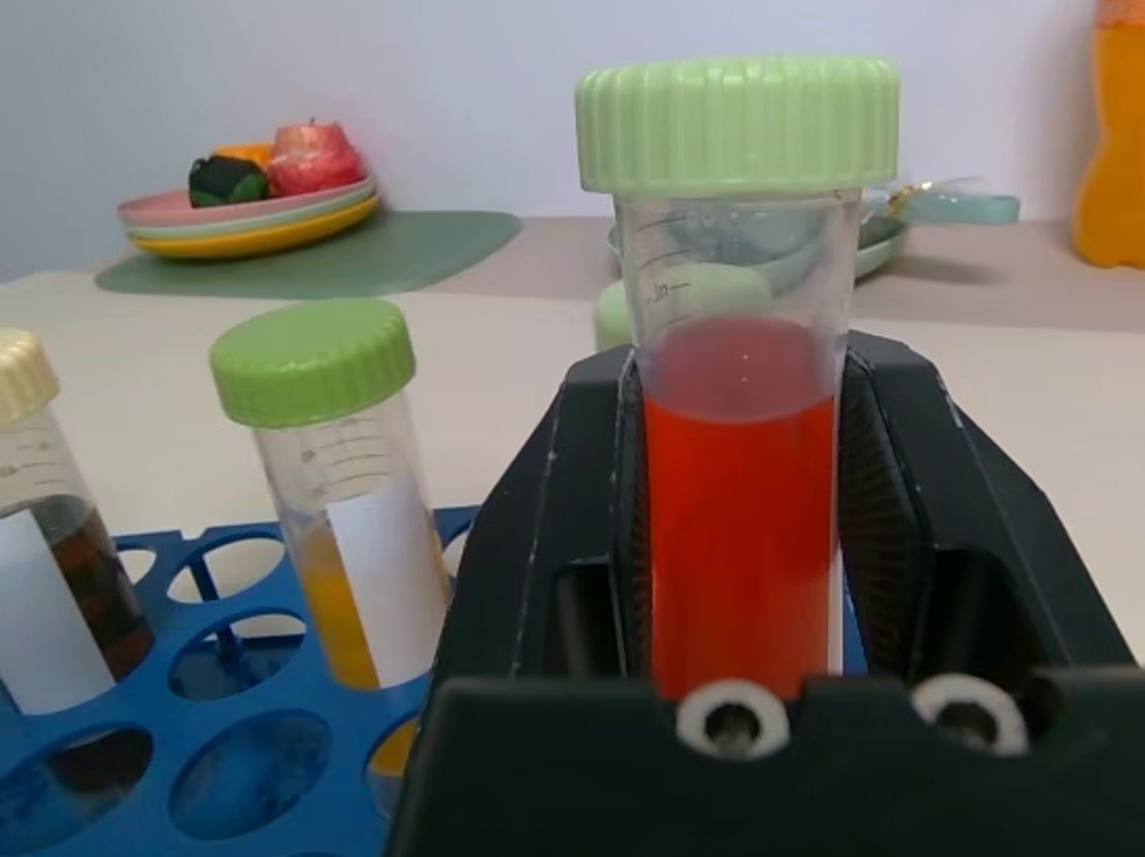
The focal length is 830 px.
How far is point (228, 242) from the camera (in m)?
0.630
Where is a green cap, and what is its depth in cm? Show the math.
Location: (299, 365)
Opposite edges: (218, 386), (410, 338)
Size in pixels = sqrt((410 - 218)^2 + (386 - 338)^2) = 198 px
Real size: about 3.3 cm
Distance = focal length * real size / size in pixels = 830 * 3.3 / 198 = 13.8 cm
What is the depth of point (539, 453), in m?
0.080
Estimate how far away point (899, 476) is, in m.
0.073
